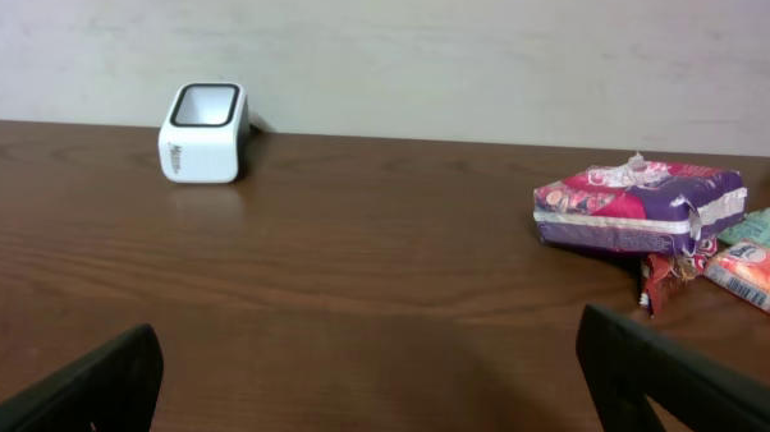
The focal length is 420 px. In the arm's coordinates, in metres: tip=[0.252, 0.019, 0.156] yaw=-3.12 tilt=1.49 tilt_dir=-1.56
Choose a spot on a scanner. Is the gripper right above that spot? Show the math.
Scanner: at (202, 133)
Spot straight below the gripper: below the picture
Gap right in the picture ≈ -0.164 m
Gap up in the picture ≈ 0.356 m
Picture right, in the arm's axes = (cos(yaw), sin(yaw)) = (cos(-3.12), sin(-3.12)) = (-1.000, -0.022)
Picture up, in the arm's axes = (-sin(yaw), cos(yaw)) = (0.022, -1.000)
Move = gap right × picture right + gap up × picture up = -0.164 × (-1.000, -0.022) + 0.356 × (0.022, -1.000) = (0.172, -0.352) m
Target = tip + move = (0.252, 0.019) + (0.172, -0.352) = (0.424, -0.333) m
Distance to move = √(0.172² + (-0.352)²) = 0.392 m
Lined up (within 0.02 m)? 0.392 ≥ 0.02, so no
